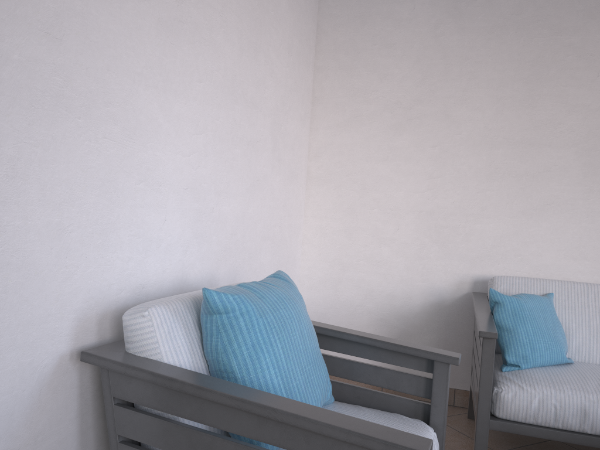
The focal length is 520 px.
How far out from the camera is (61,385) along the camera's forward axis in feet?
4.04

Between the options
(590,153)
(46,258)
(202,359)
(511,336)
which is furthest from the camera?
(590,153)

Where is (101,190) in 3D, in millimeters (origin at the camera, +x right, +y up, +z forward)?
(-505, 89, 1322)

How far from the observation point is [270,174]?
2.51m

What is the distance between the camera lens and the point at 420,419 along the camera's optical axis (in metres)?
1.69

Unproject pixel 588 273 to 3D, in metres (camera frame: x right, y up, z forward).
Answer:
(1.50, -0.25, 2.69)

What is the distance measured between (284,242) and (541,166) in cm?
143

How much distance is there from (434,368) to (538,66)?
1.90 m

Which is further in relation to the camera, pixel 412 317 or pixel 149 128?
pixel 412 317

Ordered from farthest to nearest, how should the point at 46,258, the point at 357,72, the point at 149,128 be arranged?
the point at 357,72
the point at 149,128
the point at 46,258

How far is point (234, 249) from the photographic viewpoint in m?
2.16

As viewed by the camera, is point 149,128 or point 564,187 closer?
point 149,128

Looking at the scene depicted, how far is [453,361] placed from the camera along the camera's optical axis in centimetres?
161

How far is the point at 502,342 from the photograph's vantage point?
89.2 inches

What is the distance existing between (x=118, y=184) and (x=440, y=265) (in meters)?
2.00

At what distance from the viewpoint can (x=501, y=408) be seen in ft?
6.75

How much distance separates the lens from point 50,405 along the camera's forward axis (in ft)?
3.95

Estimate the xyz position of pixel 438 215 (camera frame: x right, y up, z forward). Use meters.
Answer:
(0.77, 0.05, 2.90)

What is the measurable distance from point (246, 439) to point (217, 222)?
914 millimetres

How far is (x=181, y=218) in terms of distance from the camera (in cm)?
172

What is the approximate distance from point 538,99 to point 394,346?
1790mm

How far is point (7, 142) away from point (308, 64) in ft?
7.18

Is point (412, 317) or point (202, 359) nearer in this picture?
point (202, 359)
